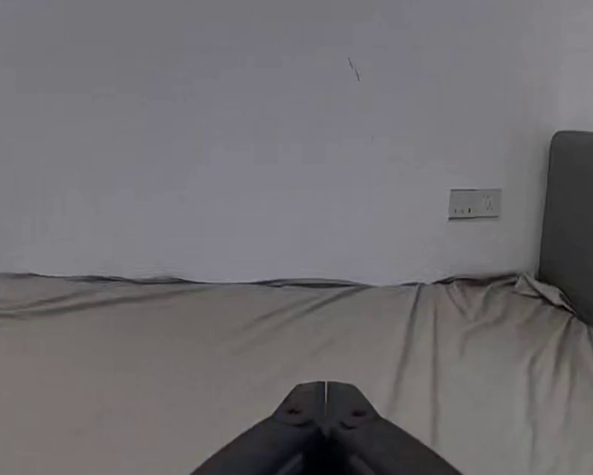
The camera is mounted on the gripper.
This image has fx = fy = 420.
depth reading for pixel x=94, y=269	132.8 centimeters
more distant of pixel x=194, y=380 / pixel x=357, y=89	pixel x=357, y=89
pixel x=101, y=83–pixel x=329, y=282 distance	93.5 centimeters
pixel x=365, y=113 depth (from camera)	117.1 centimeters
